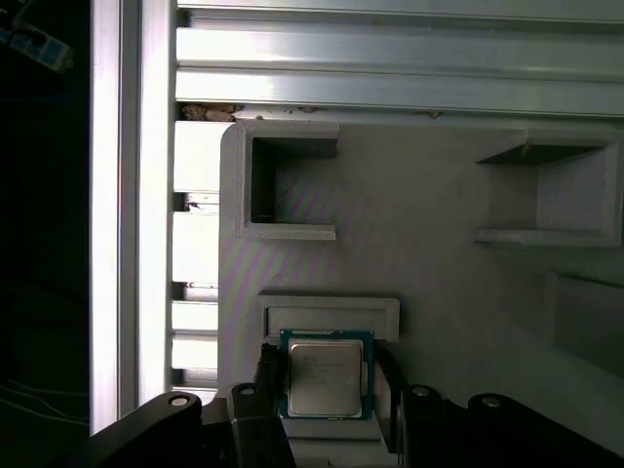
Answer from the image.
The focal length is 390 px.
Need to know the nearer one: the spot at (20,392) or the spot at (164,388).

The spot at (164,388).

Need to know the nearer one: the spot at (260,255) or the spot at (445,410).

The spot at (445,410).

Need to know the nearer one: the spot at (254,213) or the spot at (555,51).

The spot at (254,213).

